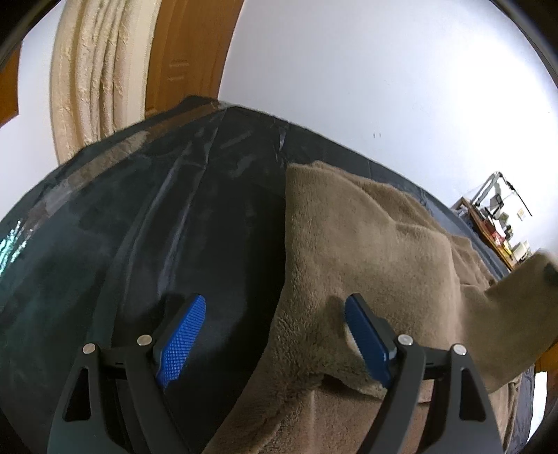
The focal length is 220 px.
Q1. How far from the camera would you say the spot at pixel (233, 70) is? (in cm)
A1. Around 118.3 centimeters.

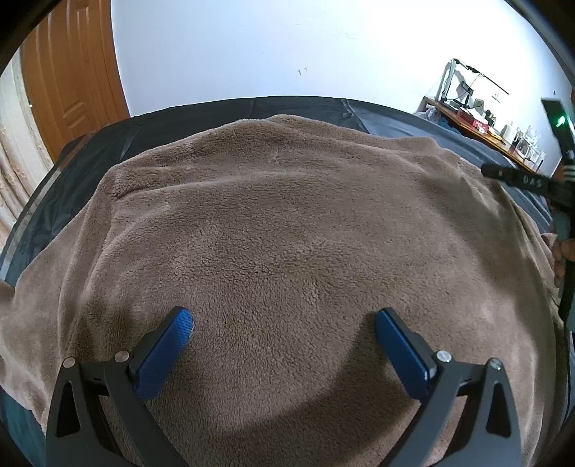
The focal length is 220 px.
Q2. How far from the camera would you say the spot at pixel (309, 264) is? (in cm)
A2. Around 11.9 centimeters.

